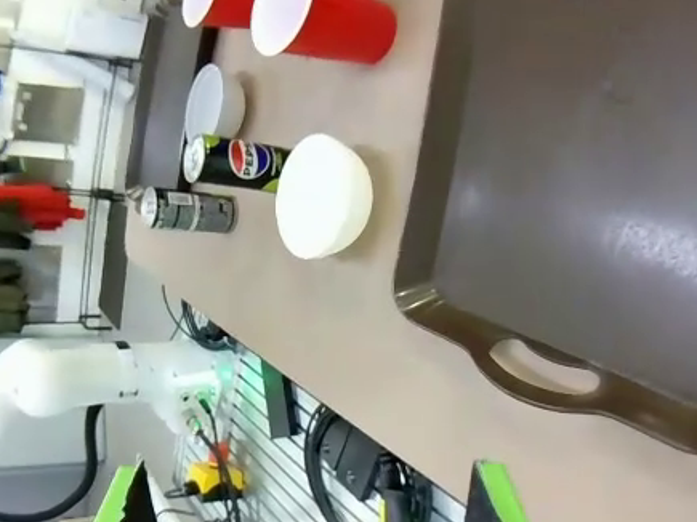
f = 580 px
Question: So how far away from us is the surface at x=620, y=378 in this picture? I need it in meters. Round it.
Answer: The depth is 0.33 meters.

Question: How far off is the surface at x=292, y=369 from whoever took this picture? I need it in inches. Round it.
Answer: 24 inches.

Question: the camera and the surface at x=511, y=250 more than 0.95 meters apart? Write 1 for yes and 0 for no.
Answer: 0

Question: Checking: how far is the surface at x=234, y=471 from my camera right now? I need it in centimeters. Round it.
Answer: Roughly 97 centimeters.

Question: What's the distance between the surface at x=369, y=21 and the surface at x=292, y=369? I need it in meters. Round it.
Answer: Roughly 0.36 meters in a straight line.

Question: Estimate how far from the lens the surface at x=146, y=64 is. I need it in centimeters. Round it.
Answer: Roughly 103 centimeters from the viewpoint.

